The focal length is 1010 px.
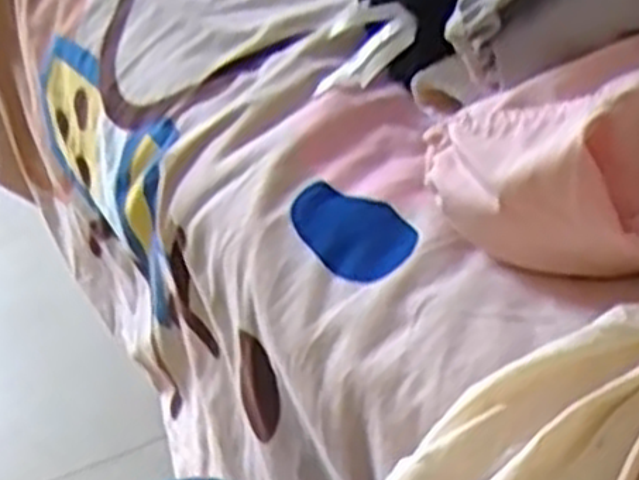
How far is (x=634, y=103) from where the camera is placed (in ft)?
1.13

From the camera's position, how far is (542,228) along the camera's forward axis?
0.36m

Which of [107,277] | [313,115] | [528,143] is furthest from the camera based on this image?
[107,277]

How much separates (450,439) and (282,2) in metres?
0.32

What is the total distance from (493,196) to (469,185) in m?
0.02

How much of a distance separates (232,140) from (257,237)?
7.2 cm

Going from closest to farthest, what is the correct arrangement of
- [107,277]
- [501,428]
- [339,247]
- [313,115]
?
[501,428] < [339,247] < [313,115] < [107,277]

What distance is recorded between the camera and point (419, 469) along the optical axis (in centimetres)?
32.4

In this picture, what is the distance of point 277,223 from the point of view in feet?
1.41

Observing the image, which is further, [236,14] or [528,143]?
[236,14]

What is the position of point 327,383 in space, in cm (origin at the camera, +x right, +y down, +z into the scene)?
(0.3, 5.5, 38.5)

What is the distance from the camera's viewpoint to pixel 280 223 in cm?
43.0

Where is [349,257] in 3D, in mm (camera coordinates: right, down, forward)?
(12, 7, 410)

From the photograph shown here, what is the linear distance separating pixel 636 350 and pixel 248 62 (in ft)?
0.88

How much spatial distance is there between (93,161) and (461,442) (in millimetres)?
347

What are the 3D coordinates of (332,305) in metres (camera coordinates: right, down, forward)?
(0.005, 0.026, 0.398)

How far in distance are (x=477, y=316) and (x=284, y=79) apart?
0.19 m

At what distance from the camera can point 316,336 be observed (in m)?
0.40

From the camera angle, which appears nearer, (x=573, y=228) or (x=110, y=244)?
(x=573, y=228)

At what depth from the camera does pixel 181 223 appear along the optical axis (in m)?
0.49

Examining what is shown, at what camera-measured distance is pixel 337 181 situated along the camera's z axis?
0.44m

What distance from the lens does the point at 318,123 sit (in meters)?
0.47

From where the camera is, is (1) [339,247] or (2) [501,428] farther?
(1) [339,247]
